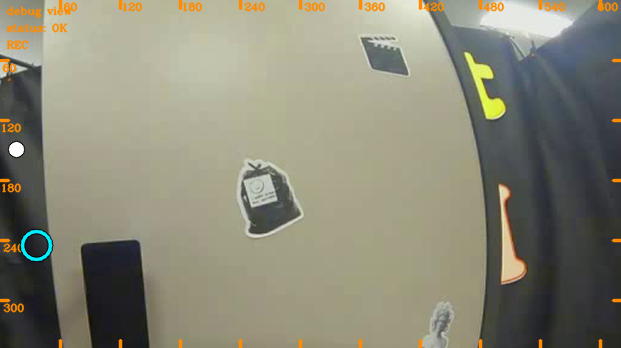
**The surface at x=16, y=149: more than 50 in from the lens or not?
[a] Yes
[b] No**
b

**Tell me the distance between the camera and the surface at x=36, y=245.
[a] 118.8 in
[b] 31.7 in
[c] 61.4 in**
b

